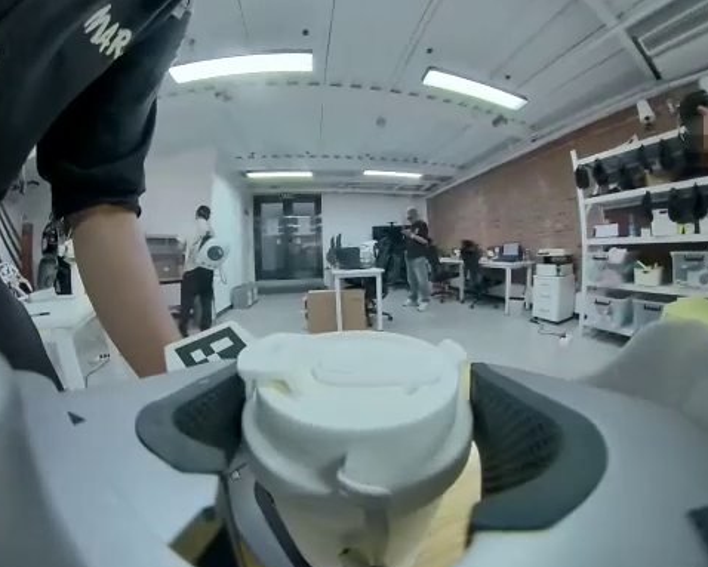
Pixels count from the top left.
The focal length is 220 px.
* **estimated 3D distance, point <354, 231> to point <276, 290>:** 8 feet.
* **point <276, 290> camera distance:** 18 feet.
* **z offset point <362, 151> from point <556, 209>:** 4 feet.
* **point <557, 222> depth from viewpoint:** 8 feet.
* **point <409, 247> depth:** 12 feet.
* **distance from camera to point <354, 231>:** 18 feet.
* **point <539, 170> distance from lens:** 8 feet.
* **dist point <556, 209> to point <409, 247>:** 8 feet.
